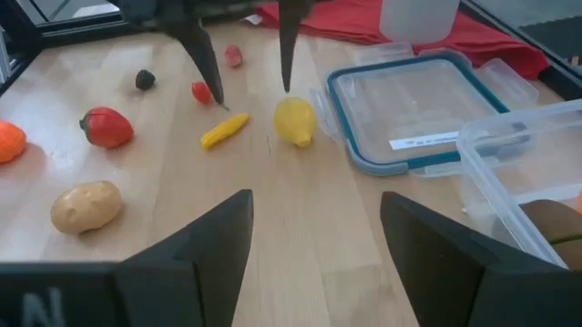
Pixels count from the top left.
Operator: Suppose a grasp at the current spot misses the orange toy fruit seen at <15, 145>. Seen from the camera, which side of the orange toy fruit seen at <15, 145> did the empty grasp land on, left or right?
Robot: right
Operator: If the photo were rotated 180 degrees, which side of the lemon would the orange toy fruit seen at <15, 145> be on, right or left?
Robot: right
